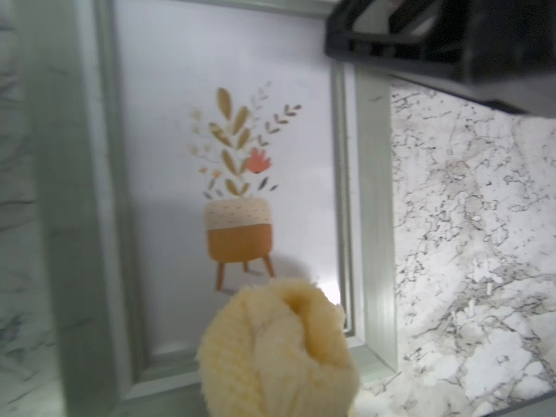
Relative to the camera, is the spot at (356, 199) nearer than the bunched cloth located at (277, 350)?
No
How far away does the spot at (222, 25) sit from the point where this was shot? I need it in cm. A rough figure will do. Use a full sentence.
The estimated depth of the spot at (222, 25) from the camera is 11 cm.
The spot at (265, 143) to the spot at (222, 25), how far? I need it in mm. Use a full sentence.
The vector from the spot at (265, 143) to the spot at (222, 25) has a length of 53 mm.
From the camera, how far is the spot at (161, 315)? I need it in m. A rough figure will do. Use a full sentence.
In this image, the depth of the spot at (161, 315) is roughly 0.11 m.
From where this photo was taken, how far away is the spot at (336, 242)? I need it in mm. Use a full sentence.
The spot at (336, 242) appears at a camera distance of 125 mm.
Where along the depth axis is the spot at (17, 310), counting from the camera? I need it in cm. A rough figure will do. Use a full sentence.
Measured from the camera, the spot at (17, 310) is 11 cm away.
